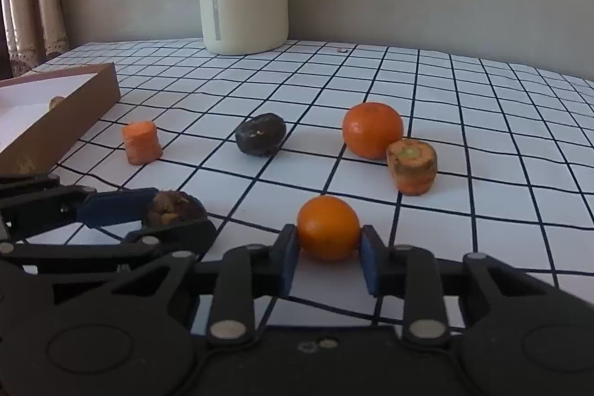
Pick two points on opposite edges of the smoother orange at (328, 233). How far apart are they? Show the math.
Real size ~ 2.8 cm
Edges: (328, 195), (328, 260)
Size in the image = 260 - 195 = 65 px
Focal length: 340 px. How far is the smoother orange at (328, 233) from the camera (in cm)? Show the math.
Distance = focal length * real size / size in the image = 340 * 2.8 / 65 = 14.6 cm
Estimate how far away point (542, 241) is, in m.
0.167
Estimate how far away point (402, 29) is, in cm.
49.0
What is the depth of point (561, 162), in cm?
23.5
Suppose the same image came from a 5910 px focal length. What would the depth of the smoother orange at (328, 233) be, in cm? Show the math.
Distance = focal length * real size / size in the image = 5910 * 2.8 / 65 = 254.6 cm
